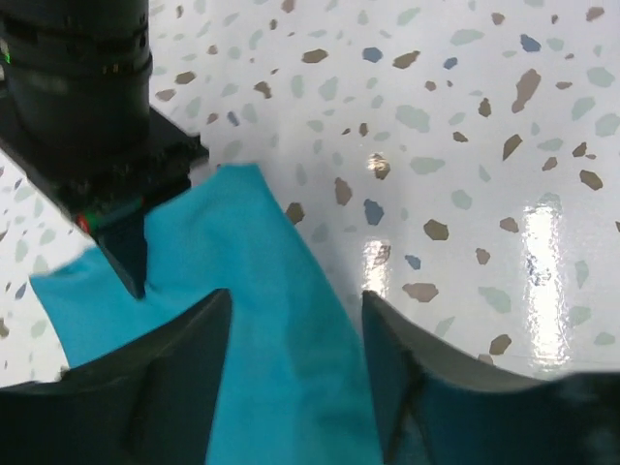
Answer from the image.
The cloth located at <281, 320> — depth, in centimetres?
Roughly 22.3 cm
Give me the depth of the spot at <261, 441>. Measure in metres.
Roughly 0.214 m
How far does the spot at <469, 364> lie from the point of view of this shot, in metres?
Roughly 0.078 m
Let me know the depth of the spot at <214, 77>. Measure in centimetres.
Roughly 31.9 cm
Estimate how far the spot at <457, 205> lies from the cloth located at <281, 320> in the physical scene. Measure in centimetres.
Roughly 12.9 cm
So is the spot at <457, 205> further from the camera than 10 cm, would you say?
Yes
